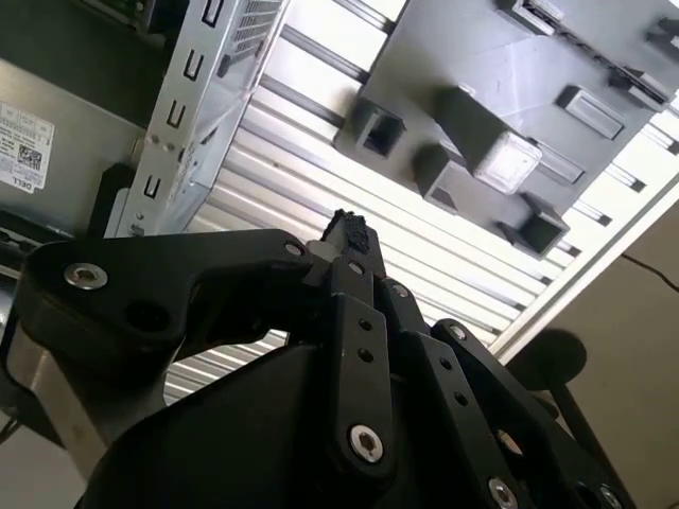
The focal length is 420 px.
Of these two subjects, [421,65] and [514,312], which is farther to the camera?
[514,312]

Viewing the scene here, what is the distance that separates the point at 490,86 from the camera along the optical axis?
0.323 metres

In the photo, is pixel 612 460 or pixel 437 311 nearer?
pixel 437 311

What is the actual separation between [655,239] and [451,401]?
160.2cm

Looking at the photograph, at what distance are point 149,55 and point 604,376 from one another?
1.953 metres

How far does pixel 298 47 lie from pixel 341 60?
3.3 centimetres

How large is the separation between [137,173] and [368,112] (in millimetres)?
182

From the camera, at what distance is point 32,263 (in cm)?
6.6

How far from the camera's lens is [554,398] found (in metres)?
1.543

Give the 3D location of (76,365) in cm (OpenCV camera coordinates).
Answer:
(-4.2, 1.8, 6.6)

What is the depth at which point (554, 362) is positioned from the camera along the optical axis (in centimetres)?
160.2

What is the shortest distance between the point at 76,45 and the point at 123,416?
247mm

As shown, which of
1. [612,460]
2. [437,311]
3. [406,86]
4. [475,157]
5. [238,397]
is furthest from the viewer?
[612,460]

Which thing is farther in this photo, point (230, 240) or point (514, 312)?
point (514, 312)

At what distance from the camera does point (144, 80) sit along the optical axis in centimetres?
24.2

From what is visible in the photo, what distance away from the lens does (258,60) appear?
10.50 inches

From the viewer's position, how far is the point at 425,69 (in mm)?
319

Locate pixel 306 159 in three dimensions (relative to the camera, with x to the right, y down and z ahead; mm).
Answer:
(-28, -81, 361)

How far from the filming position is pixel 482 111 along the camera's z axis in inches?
10.16

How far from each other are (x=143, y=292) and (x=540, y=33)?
1.069ft

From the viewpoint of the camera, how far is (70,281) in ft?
0.221

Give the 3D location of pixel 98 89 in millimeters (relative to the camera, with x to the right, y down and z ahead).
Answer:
(-117, -80, 202)

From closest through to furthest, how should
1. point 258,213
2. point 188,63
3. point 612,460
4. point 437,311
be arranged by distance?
1. point 188,63
2. point 258,213
3. point 437,311
4. point 612,460
